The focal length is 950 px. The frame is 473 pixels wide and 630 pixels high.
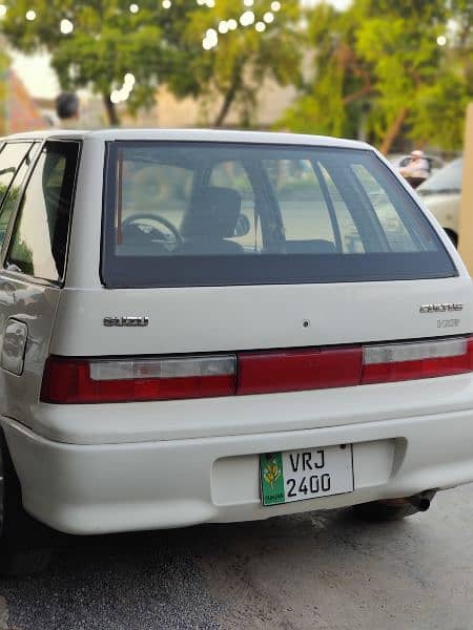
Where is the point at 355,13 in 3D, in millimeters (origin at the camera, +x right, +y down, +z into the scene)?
(4446, -11263, 35312)

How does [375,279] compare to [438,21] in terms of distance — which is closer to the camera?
[375,279]

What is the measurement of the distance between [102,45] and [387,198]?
35719 millimetres

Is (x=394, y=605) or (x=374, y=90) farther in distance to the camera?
(x=374, y=90)

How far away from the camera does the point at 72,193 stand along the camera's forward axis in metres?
3.10

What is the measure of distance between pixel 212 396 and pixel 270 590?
0.86m

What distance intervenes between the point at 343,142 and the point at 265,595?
1758mm

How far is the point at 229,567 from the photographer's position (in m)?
3.60

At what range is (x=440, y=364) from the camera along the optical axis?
3.39 meters

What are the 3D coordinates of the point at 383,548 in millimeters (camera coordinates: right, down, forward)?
(592, 944, 3824)

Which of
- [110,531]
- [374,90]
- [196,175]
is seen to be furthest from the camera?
[374,90]

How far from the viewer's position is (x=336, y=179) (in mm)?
3637

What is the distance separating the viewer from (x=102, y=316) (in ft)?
9.42

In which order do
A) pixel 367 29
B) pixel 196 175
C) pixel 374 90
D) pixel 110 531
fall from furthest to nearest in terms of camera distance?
pixel 374 90 > pixel 367 29 > pixel 196 175 > pixel 110 531

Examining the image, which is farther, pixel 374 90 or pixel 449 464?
pixel 374 90

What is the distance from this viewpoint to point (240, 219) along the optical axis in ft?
11.0

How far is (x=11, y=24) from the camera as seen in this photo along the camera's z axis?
39688 millimetres

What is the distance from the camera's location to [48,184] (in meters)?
3.32

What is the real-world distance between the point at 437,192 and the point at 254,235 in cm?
952

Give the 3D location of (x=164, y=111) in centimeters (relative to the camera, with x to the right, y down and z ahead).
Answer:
(-469, -1324, 6166)

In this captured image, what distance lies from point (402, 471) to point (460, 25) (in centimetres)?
3139

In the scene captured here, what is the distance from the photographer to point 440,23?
3231cm

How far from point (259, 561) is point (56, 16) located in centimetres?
3895
